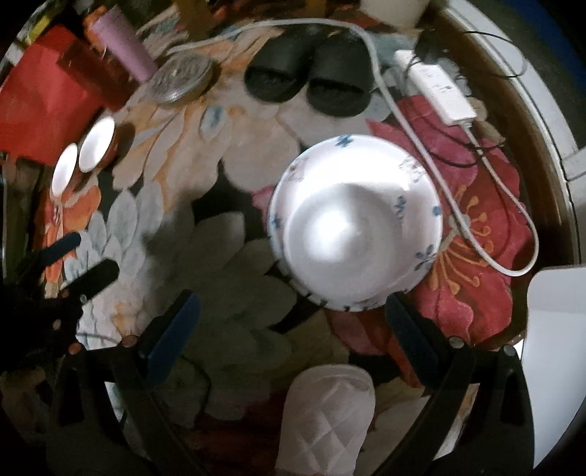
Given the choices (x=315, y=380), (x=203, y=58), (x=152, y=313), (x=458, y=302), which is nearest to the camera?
(x=315, y=380)

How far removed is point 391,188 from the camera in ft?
0.806

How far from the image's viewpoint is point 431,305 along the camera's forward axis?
0.251 m

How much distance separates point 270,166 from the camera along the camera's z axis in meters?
0.295

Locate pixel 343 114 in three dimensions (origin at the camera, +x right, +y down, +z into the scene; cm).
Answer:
(7.9, -17.4, 29.0)

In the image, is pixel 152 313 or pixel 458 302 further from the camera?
pixel 152 313

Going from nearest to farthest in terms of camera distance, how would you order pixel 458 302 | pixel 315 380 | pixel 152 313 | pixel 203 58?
1. pixel 315 380
2. pixel 458 302
3. pixel 152 313
4. pixel 203 58

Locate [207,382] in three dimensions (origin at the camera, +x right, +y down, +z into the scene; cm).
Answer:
(-11.7, 21.4, 25.5)

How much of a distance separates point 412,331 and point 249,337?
0.755 feet

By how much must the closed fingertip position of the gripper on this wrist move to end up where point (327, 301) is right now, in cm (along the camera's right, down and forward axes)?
(3.8, 3.3, 8.9)

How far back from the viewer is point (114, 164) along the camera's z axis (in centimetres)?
32.0

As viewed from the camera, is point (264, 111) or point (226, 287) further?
point (264, 111)

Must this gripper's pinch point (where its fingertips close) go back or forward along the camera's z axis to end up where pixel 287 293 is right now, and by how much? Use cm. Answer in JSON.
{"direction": "forward", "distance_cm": 14.0}

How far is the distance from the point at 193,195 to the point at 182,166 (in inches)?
2.24

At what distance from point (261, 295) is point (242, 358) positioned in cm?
9.2

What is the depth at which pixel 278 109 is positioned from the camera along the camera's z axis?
0.308 meters

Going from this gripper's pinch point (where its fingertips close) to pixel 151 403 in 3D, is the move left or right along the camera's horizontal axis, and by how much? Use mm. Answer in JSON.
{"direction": "left", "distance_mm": 42}

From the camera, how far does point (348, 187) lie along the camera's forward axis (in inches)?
9.91

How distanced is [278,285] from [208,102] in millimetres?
317

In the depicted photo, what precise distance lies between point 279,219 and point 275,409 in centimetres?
26.0

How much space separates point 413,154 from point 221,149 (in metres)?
0.286

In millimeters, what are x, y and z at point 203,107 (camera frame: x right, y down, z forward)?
(-147, -214, 320)

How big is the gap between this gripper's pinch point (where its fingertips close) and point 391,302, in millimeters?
58

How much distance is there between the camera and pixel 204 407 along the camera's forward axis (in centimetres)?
24.8

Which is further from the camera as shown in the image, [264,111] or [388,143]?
[264,111]

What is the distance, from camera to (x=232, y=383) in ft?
0.828

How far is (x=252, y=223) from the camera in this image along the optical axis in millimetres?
285
